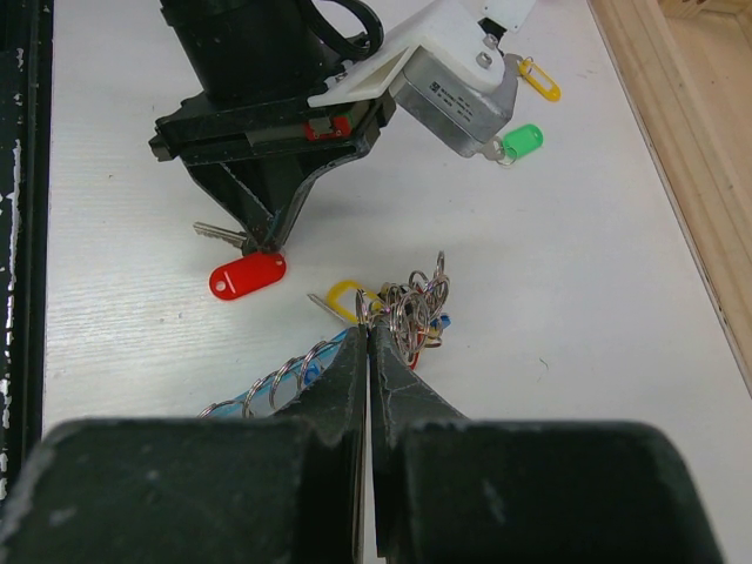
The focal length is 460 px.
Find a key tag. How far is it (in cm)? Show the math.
Position in the image: (531, 71)
Endpoints: (522, 61), (557, 99)
Span in pixels = sqrt((557 - 522)^2 + (99 - 61)^2) = 52 px
Real span ≈ 4.7 cm
Distance = focal length * real span / span in pixels = 460 * 4.7 / 52 = 41.6 cm
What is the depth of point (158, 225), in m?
0.282
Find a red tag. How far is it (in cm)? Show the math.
Position in the image: (233, 281)
Endpoints: (212, 289), (283, 259)
Span in pixels = sqrt((283 - 212)^2 + (289 - 259)^2) = 77 px
Real span ≈ 4.7 cm
Distance = focal length * real span / span in pixels = 460 * 4.7 / 77 = 28.1 cm
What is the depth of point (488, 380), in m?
0.309
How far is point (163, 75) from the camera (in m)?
0.318
